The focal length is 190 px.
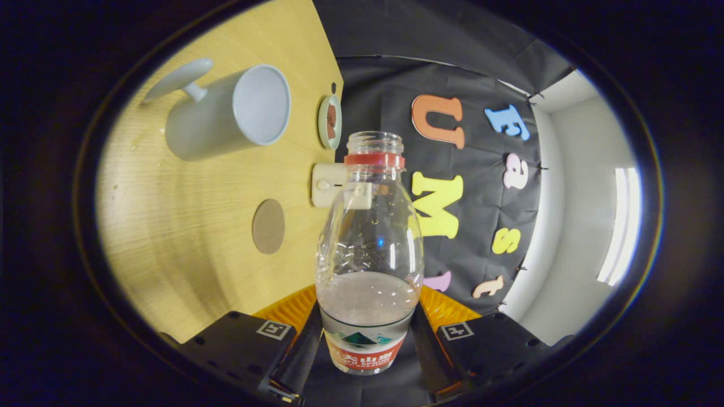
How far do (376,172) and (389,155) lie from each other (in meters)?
0.01

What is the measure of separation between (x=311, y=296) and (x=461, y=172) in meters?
0.94

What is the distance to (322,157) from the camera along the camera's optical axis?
560mm

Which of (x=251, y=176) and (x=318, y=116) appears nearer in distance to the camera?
(x=251, y=176)

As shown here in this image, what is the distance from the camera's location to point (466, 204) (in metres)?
0.88

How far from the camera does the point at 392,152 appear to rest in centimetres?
8.9

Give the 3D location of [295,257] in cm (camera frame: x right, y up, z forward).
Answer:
(-18.2, -13.6, 43.2)

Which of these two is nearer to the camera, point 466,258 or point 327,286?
point 327,286

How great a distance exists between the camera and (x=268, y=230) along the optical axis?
1.020 feet

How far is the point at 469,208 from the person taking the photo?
89.1 centimetres

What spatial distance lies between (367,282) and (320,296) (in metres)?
0.03

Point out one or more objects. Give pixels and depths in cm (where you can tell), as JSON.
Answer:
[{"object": "wooden table", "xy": [186, 265]}, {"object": "round brown coaster", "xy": [268, 226], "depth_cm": 31.0}, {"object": "lit strip", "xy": [619, 226]}, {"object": "clear plastic bottle", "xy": [369, 249]}, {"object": "small green dish", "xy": [330, 121]}, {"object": "pale mug", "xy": [229, 116]}]

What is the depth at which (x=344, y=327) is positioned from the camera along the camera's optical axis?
3.12 inches

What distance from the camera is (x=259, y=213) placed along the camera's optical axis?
0.28 metres

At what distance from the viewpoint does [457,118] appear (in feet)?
2.49

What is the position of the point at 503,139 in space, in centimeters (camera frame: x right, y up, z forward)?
(80.7, 48.7, 80.4)

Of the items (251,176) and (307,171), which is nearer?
(251,176)

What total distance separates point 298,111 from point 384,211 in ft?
1.36
